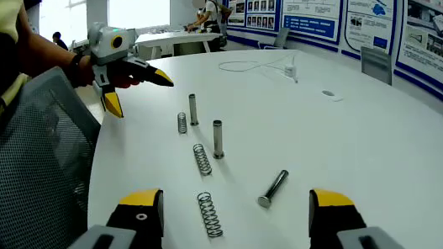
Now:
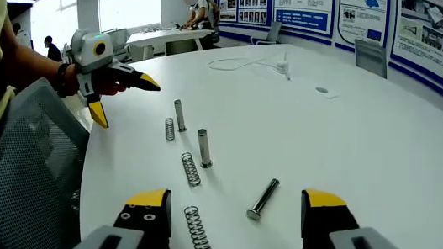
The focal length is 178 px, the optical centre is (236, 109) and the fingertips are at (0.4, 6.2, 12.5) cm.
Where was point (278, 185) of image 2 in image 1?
[287, 176]
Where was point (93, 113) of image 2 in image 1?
[108, 103]
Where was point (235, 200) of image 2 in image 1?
[246, 189]
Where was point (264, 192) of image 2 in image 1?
[274, 182]
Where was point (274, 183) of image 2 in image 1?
[283, 174]
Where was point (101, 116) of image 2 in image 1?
[116, 106]
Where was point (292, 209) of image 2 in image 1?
[299, 202]
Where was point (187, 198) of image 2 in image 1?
[199, 186]
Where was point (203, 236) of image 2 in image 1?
[215, 221]
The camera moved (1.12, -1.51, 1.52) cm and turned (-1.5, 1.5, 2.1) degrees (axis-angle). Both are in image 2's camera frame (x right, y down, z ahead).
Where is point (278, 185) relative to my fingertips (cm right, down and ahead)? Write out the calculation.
Match in image 1: (287, 176)
Lens distortion: small
Without the rotation = (287, 176) rotated by (1.5, -1.5, -2.1) degrees = (284, 168)
Shift in y = 168 − 185 = -17 px
Pixels from centre = 168 − 109 = 59 px
Depth = (focal length × move down − pixels from centre × move ahead) / shift = (178 × (-1.51) − 59 × 1.52) / (-17) = (-268.78 − 89.68) / (-17) = -358.46 / (-17) = 21.1 cm
Right of the camera ≈ 5.4 cm
Down from the camera ≈ 9.8 cm
Offset = (right, down, depth) − fingertips = (5.4, 9.8, 21.1) − (0.4, 6.2, 12.5) = (5.0, 3.6, 8.6) cm
Would closing now pinch that exact spot? no
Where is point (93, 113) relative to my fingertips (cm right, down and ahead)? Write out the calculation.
Match in image 1: (108, 103)
Lens distortion: too large to triangulate
Estimated depth ≈ 20.1 cm
Right of the camera ≈ -21.3 cm
Down from the camera ≈ 0.6 cm
Offset = (right, down, depth) − fingertips = (-21.3, 0.6, 20.1) − (0.4, 6.2, 12.5) = (-21.7, -5.6, 7.6) cm
Would closing now pinch that exact spot? no
